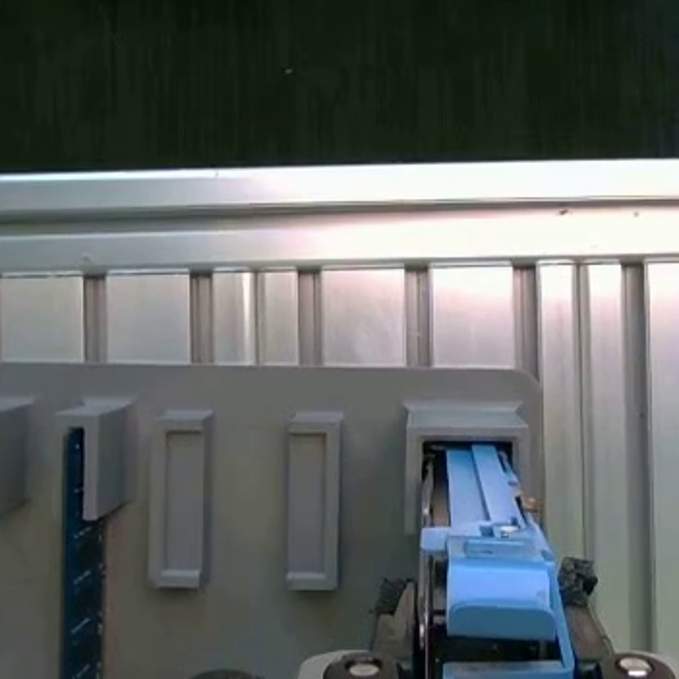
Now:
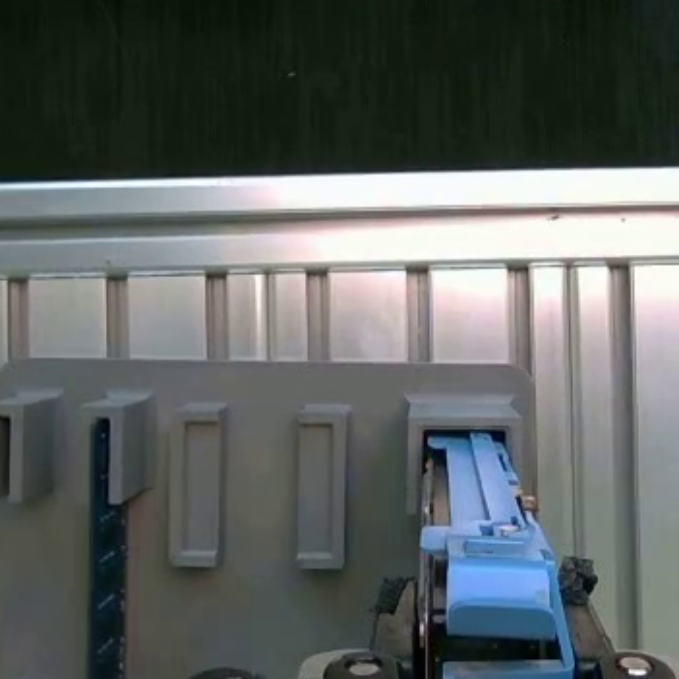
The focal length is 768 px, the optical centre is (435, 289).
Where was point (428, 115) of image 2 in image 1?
[428, 112]
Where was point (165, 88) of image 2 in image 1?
[160, 84]
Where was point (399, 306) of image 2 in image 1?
[397, 307]
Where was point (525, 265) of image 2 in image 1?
[532, 263]
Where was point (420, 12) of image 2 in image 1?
[420, 8]
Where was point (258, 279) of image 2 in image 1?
[246, 278]
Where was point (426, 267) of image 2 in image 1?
[426, 266]
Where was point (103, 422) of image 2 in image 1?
[77, 432]
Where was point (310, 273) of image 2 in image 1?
[302, 272]
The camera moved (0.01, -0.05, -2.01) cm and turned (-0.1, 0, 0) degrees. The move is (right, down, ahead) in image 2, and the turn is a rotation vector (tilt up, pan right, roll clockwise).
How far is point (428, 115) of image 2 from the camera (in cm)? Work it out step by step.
Match in image 1: (428, 112)
Lens distortion: small
Without the rotation = (428, 112) rotated by (0.1, 0, 0) degrees = (428, 111)
Parallax in y = 111 - 115 = -4 px, too small to triangulate
Estimated depth ≈ 113.1 cm
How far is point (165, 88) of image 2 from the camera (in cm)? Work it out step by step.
Match in image 1: (160, 84)
Lens distortion: small
Without the rotation = (160, 84) rotated by (0.1, 0, 0) degrees = (160, 83)
Parallax in x = 160 - 165 = -5 px, too small to triangulate
Estimated depth ≈ 112.8 cm
